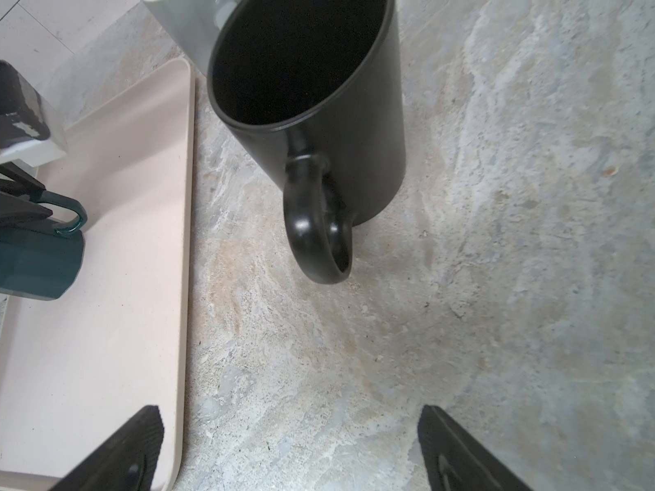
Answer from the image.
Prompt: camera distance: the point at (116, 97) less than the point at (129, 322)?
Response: no

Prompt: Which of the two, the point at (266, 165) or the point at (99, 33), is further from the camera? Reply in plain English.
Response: The point at (99, 33), by depth.

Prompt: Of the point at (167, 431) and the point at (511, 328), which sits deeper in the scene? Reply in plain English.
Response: The point at (167, 431) sits farther back.

